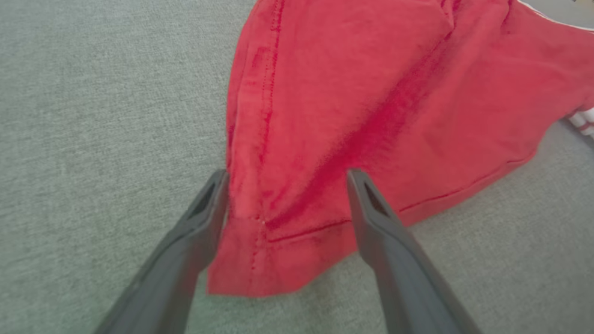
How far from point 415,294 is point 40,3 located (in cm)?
28.8

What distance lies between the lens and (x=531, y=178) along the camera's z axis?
0.174 meters

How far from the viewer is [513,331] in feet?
0.396

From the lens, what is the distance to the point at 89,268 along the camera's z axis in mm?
103

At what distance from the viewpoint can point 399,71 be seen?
164mm

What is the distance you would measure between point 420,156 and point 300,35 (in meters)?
0.103

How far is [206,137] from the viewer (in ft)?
0.472

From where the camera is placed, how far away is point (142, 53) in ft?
0.566

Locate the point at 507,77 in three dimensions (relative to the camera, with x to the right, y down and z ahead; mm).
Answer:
(157, -67, 220)

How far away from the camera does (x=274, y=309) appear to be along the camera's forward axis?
0.353 ft

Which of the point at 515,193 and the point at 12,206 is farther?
the point at 515,193

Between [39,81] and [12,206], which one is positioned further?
[39,81]

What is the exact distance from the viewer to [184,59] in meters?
0.175

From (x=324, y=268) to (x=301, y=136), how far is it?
6.1 cm

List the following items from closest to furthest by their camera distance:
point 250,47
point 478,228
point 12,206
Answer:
point 12,206, point 478,228, point 250,47

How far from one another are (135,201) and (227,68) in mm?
97

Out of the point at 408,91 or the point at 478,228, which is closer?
the point at 478,228

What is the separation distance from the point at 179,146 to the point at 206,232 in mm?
69

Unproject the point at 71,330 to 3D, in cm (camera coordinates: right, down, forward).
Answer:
(-7.6, 5.5, 9.2)

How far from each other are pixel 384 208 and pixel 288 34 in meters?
0.140

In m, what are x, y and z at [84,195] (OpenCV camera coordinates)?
(-0.089, 0.012, 0.117)

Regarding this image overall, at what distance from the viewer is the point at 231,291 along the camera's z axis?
10.3 cm

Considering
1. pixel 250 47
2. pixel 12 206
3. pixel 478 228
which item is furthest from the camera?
pixel 250 47
